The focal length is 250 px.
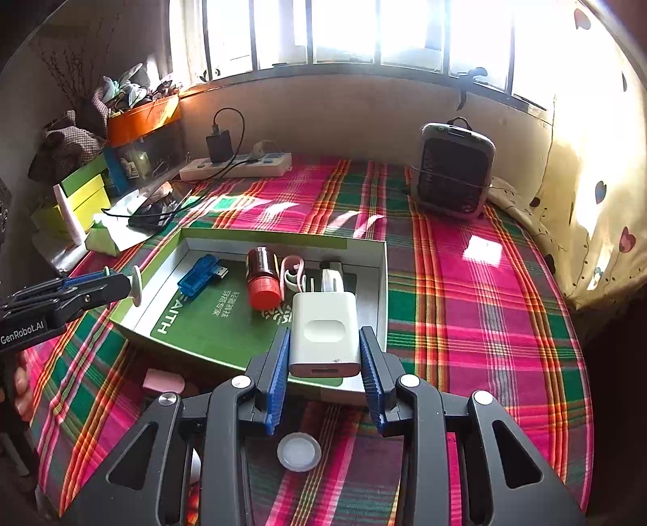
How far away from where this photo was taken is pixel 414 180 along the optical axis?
0.34m

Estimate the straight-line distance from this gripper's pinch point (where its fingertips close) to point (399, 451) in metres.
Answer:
0.10

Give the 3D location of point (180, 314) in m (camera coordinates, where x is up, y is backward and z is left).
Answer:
(-0.043, -0.219, 0.142)

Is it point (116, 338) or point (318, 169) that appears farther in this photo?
point (318, 169)

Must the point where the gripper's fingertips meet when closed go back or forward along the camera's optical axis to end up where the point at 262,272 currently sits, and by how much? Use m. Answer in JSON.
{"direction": "forward", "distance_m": 0.086}

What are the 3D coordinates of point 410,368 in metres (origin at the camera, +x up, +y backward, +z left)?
(-0.077, -0.179, -0.071)

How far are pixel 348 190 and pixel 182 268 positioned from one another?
28.2 centimetres

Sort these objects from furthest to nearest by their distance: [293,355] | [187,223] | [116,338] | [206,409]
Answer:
[187,223] > [116,338] > [293,355] > [206,409]

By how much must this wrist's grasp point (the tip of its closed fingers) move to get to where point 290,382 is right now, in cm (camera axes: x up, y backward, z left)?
(-3.3, -1.4, 2.0)

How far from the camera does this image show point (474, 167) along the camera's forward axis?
0.27m

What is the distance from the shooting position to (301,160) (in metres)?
0.51

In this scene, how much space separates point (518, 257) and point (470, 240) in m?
0.08

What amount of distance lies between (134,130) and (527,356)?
805 millimetres

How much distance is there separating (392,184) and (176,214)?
0.39 m

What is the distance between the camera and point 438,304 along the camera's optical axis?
8.84 inches

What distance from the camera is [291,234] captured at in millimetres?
250

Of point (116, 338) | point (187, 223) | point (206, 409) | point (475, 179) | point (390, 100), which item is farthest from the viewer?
point (390, 100)

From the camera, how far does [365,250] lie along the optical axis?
245mm

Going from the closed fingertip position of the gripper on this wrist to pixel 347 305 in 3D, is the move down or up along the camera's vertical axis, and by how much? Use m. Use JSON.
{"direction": "up", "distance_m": 0.020}

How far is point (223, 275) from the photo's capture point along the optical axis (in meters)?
0.25

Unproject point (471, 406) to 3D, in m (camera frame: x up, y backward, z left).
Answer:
(-0.045, -0.063, -0.050)

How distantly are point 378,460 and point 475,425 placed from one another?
111 millimetres

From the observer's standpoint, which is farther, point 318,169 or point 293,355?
point 318,169

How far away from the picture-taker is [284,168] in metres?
0.46

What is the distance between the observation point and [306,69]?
1.307 ft

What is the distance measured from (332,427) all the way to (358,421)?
1.9 centimetres

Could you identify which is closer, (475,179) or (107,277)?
(107,277)
